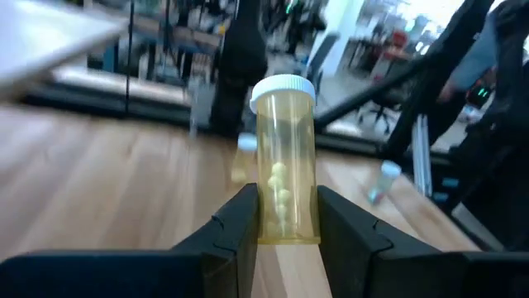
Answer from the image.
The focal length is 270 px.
camera range to the yellow bottle at <286, 161>: 106 millimetres.
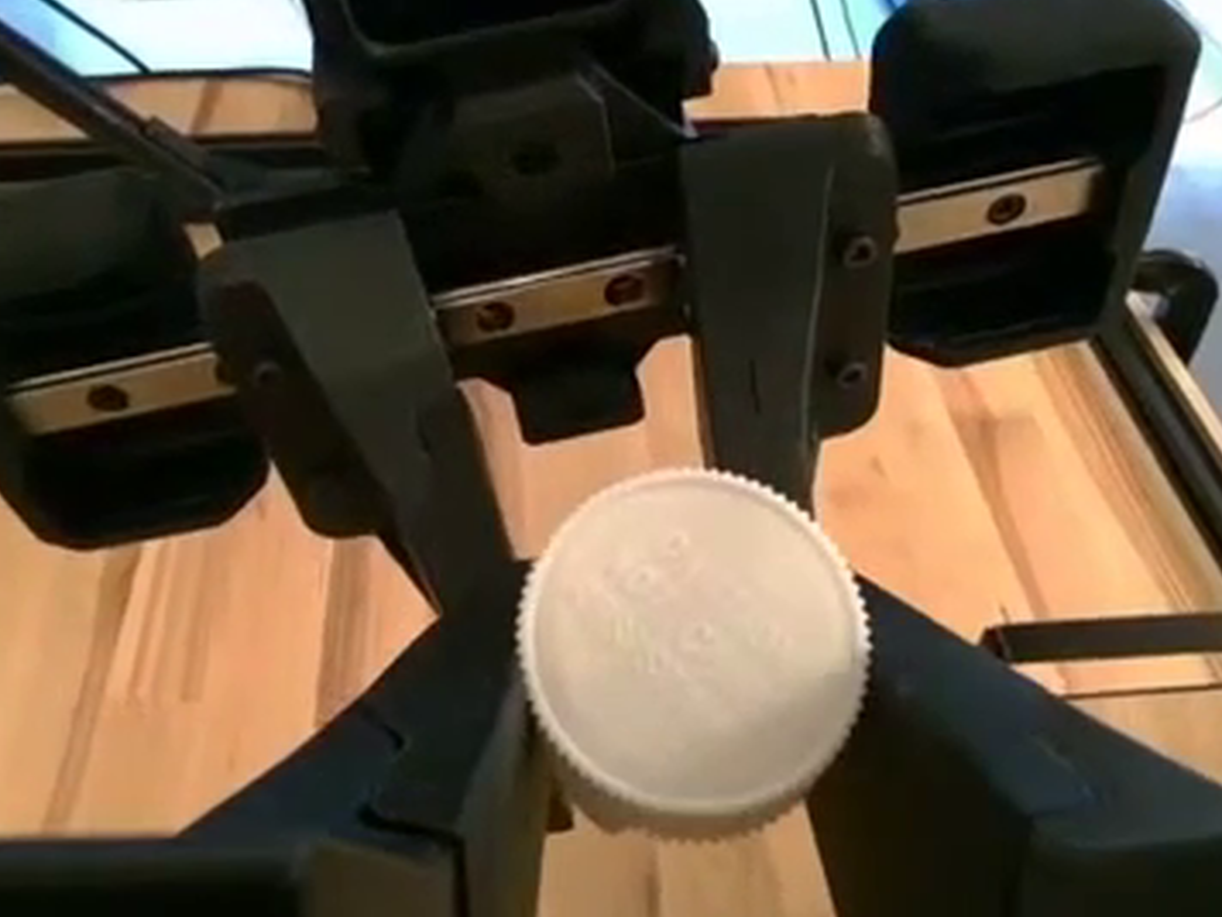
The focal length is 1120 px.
camera range to the white cap at <691, 647>: 83 millimetres.
